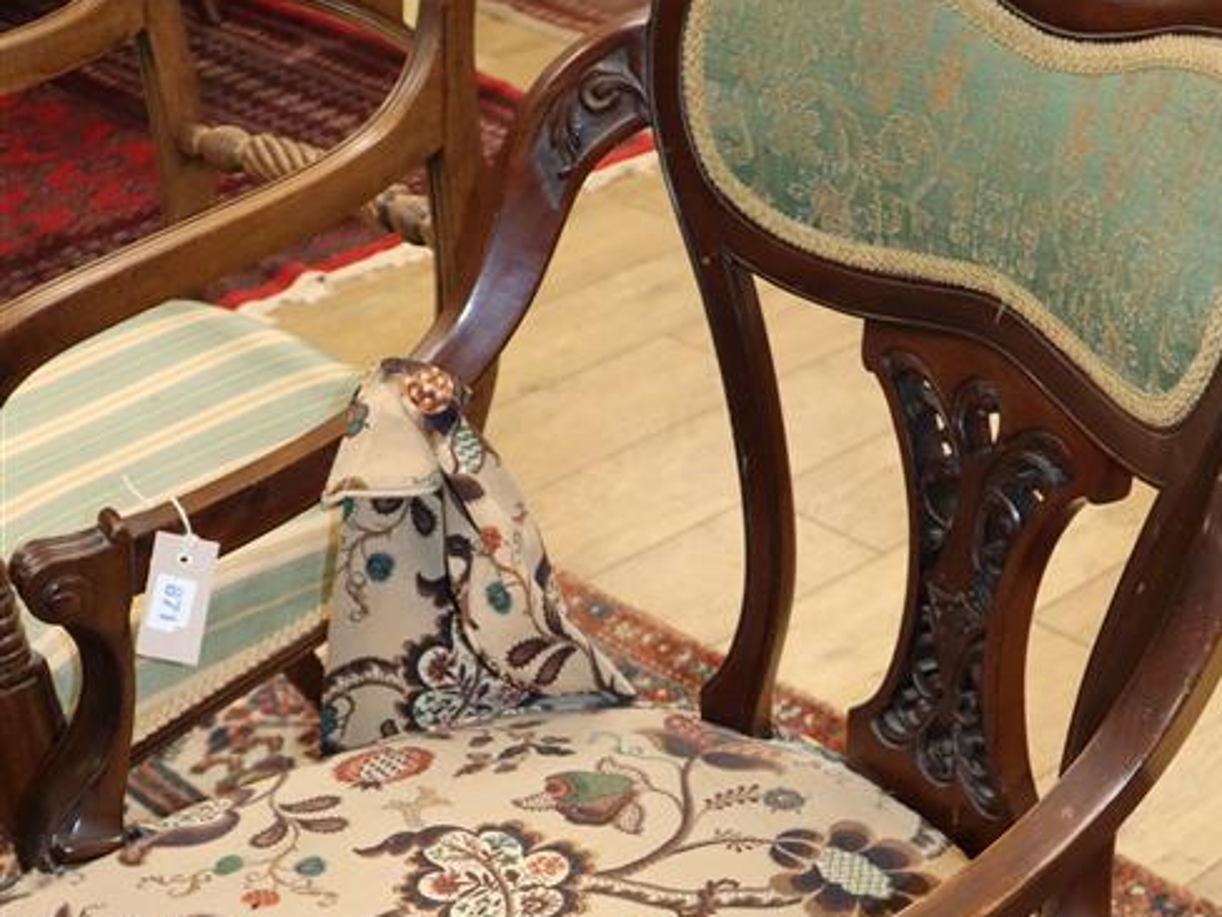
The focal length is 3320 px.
Q1. Could you tell me whether the paper auction tag would fit into a gap 0.05 m wide?
A. No
B. Yes
A1. B. Yes

Q2. how far away is the carved chair back at pixel (980, 249) from the camera in this shot
A. 0.3 m
B. 1.6 m
C. 1.0 m
D. 0.6 m
A2. B. 1.6 m

